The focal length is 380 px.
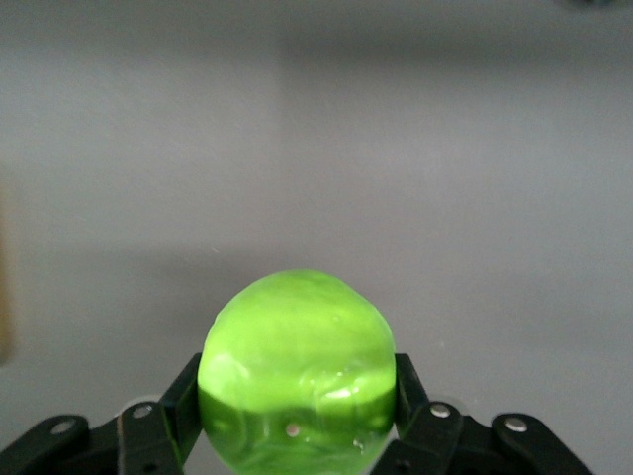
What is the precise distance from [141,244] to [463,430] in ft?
1.43

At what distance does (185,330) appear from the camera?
0.47 metres

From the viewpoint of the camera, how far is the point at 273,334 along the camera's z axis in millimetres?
121

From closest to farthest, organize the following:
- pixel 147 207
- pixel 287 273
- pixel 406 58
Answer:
1. pixel 287 273
2. pixel 406 58
3. pixel 147 207

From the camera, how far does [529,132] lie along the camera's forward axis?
41.7 cm

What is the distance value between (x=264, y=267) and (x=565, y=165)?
35.8cm

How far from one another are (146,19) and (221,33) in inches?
3.25

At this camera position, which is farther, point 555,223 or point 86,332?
point 86,332

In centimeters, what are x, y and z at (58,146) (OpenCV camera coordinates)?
(-30.2, -10.7, 43.9)

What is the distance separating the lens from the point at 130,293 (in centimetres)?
46.6

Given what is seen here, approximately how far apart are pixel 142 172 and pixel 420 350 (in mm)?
391

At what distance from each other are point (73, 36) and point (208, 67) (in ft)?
0.50

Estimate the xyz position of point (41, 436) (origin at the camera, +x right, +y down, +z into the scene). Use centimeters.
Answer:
(-7.3, 5.2, 10.0)

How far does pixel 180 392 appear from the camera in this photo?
127 millimetres

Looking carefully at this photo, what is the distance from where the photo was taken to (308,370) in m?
0.12

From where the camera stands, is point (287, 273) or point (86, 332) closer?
point (287, 273)

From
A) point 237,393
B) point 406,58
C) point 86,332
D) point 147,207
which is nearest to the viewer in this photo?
point 237,393

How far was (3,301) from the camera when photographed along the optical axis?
1.558 feet

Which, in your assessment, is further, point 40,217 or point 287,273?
point 40,217

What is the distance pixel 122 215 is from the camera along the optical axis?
17.72 inches

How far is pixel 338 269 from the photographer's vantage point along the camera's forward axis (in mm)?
451

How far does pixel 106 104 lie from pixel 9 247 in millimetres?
216

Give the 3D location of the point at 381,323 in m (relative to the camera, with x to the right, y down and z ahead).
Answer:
(0.022, 0.030, 0.136)
